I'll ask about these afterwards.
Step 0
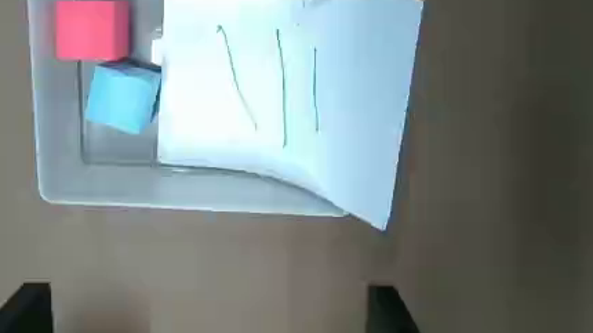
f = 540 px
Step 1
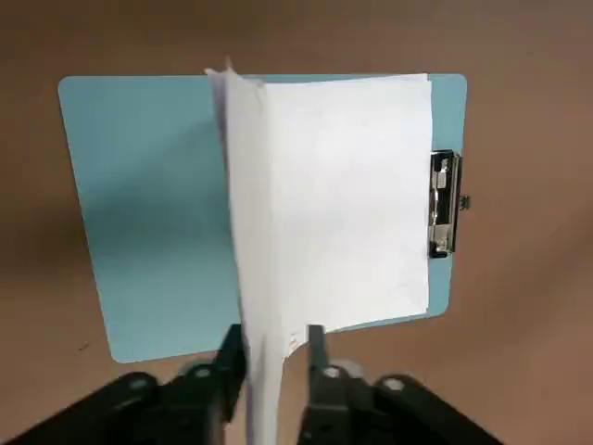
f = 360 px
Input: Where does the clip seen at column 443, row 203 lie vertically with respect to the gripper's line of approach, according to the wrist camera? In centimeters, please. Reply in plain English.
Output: 5.1cm up in the wrist view.
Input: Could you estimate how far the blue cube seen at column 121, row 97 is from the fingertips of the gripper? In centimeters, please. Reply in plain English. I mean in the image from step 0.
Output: 42.9cm from the fingertips.
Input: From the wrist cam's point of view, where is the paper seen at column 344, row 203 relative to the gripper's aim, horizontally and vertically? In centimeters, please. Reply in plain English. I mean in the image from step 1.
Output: 4.4cm right and 5.2cm up, then it's aligned.
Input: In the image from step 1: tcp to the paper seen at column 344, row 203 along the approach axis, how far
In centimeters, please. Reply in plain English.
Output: 15.6cm in the pointing direction.
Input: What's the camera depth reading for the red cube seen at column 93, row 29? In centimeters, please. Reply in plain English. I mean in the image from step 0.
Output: 54.6cm, roughly.
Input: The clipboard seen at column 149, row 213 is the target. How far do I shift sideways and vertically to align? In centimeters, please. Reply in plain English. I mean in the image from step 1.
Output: Adjust 10.8cm left and 4.7cm up.
